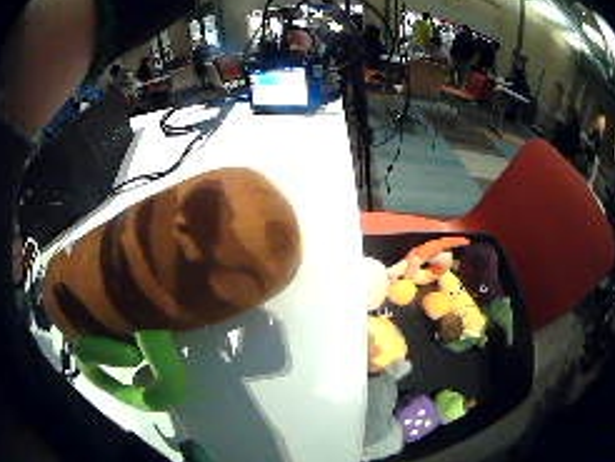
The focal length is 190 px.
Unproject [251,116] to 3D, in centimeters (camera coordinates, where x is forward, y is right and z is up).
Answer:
(30.5, -10.9, 21.3)

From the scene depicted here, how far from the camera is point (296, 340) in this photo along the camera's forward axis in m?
0.113

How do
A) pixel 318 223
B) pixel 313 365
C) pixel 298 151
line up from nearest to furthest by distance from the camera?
pixel 313 365 < pixel 318 223 < pixel 298 151

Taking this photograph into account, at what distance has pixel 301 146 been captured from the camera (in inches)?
9.13

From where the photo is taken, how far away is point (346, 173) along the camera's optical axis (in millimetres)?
194

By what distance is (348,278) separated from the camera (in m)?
0.133

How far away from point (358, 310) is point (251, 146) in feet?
0.786

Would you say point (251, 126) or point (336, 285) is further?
point (251, 126)

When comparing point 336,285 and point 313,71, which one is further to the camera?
point 313,71

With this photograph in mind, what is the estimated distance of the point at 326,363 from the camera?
0.341ft

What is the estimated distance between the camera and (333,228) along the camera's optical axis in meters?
0.158

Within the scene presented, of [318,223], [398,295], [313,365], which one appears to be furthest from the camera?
[398,295]

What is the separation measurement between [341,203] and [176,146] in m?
0.307

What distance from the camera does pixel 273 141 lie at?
24.4 centimetres

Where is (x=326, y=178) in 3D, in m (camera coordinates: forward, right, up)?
(0.193, 0.020, 0.055)

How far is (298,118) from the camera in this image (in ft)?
0.933

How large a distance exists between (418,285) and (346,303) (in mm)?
342

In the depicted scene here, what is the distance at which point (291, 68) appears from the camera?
22.5 centimetres

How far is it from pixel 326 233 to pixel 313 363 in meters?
0.095

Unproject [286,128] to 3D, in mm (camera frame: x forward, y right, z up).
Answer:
(265, -34, 159)

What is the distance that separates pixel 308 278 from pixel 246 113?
13.33 inches

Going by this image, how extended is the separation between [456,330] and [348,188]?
1.133ft
